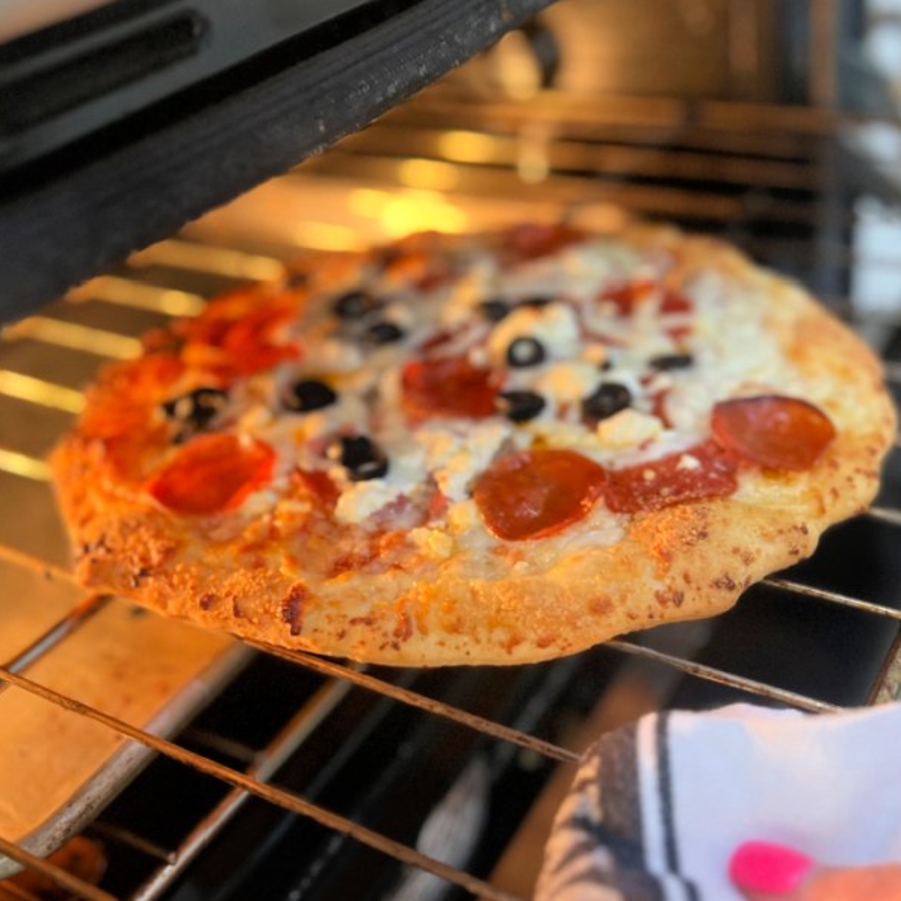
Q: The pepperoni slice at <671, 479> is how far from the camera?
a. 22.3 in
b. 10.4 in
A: a. 22.3 in
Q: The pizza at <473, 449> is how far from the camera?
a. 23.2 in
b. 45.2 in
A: a. 23.2 in
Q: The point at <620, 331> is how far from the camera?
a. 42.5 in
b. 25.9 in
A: b. 25.9 in
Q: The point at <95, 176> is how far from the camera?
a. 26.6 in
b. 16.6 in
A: b. 16.6 in
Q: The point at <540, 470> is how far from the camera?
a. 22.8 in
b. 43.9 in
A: a. 22.8 in
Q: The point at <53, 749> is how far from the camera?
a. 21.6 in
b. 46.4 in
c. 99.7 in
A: a. 21.6 in
